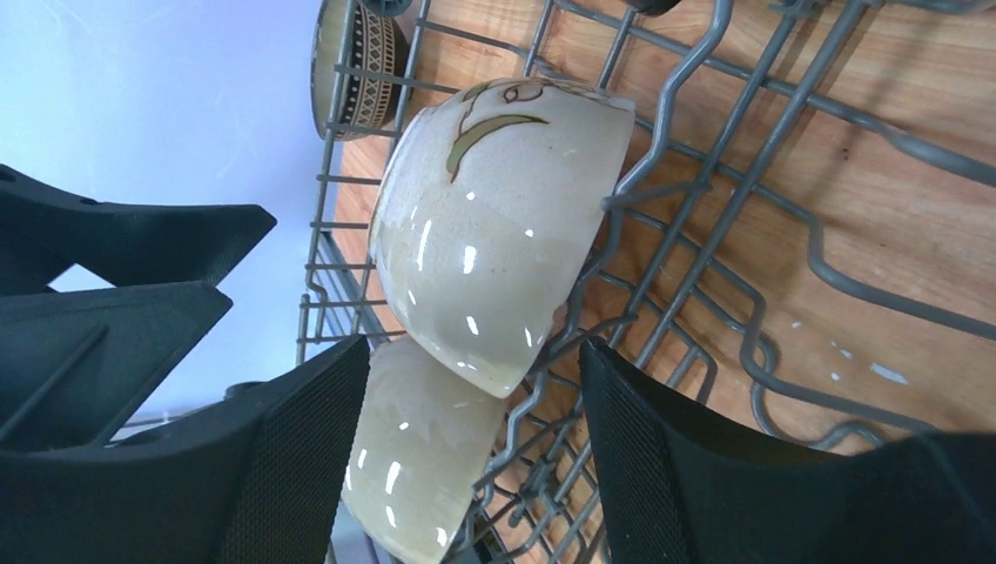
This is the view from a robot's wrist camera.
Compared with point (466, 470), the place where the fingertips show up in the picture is higher.
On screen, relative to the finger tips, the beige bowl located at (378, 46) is higher.
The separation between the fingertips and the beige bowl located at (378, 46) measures 28 centimetres.
